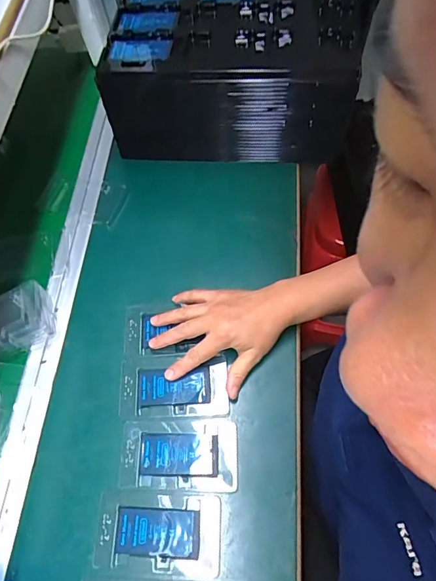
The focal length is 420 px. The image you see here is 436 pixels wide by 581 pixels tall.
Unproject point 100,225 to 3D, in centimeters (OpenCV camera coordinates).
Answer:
(-17.2, -9.4, 61.0)

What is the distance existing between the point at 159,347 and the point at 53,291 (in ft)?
0.60

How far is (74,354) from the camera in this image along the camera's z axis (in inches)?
20.65

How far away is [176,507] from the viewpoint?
0.43m

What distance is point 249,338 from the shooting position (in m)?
0.48

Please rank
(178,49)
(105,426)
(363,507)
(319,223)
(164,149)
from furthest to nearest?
(319,223)
(164,149)
(178,49)
(105,426)
(363,507)

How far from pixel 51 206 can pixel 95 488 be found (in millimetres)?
416

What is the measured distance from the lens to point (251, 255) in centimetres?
60.2

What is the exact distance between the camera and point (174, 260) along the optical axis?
60.2cm

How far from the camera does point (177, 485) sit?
1.440 ft

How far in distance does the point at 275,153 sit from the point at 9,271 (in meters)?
0.42

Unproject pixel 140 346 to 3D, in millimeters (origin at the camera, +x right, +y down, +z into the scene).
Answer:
(-97, 70, 518)

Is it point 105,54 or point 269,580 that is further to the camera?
point 105,54

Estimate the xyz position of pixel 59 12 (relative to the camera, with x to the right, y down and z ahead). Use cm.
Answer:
(-27.8, -48.7, 74.7)

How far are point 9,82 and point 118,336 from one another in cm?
32.2

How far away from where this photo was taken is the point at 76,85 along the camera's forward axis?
2.732ft

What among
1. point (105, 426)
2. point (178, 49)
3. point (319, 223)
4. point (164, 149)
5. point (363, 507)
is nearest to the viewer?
point (363, 507)

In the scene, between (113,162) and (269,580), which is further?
(113,162)

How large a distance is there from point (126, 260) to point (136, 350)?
0.473ft

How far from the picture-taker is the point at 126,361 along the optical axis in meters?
0.51

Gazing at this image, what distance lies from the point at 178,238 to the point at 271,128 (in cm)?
20.1

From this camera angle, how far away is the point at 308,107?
56.9 centimetres

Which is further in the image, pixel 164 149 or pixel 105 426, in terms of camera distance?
pixel 164 149
